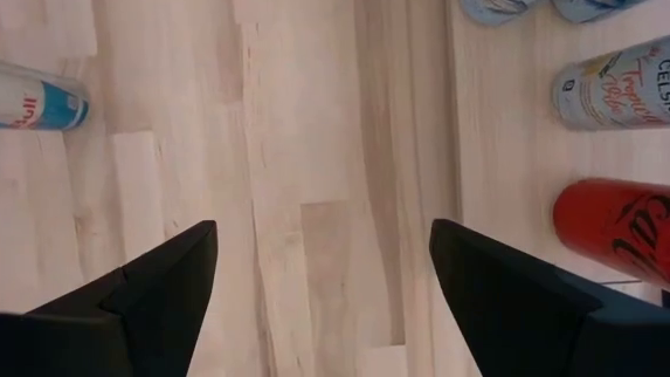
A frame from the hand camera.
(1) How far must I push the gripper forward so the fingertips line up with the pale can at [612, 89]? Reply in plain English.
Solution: Ignoring sideways offset, the pale can at [612, 89] is ahead of the fingertips along the gripper's pointing direction by 155 mm.
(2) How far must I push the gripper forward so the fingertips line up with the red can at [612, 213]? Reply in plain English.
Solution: Ignoring sideways offset, the red can at [612, 213] is ahead of the fingertips along the gripper's pointing direction by 132 mm.
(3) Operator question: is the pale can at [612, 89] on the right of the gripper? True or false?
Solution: True.
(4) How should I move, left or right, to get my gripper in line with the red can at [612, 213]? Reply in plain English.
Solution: Aligning the TCP with the red can at [612, 213] requires a shift to the right.
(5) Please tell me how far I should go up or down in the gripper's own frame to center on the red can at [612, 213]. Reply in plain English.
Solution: For the arm to point straight at the red can at [612, 213], its up/down shift in gripper coordinates is 62 mm down.
